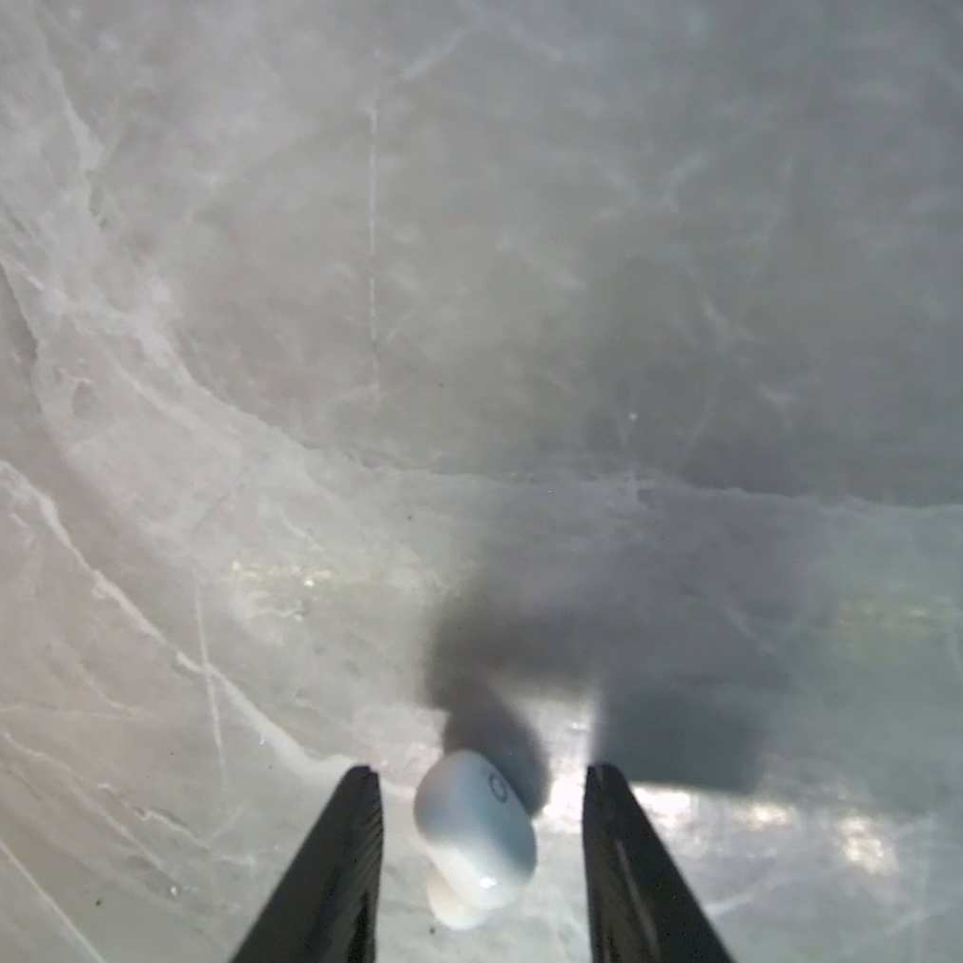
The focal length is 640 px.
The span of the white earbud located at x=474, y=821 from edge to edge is 0.017 m.
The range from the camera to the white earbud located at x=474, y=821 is 0.095 m.
